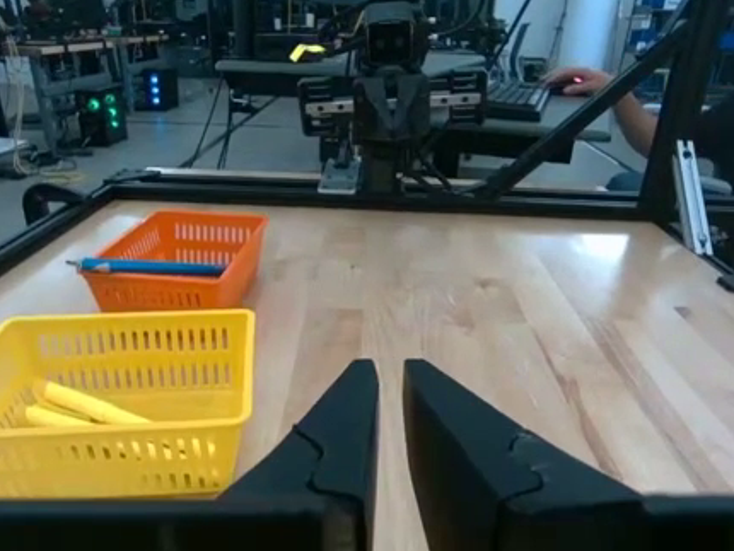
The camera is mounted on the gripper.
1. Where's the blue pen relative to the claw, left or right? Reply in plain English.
The answer is left.
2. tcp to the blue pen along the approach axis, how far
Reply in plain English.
Approximately 29.2 cm.
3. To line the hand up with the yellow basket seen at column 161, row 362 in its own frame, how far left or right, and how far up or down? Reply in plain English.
You'd move 12.8 cm left and 11.0 cm down.
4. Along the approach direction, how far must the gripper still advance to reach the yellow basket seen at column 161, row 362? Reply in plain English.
It's 22.4 cm.
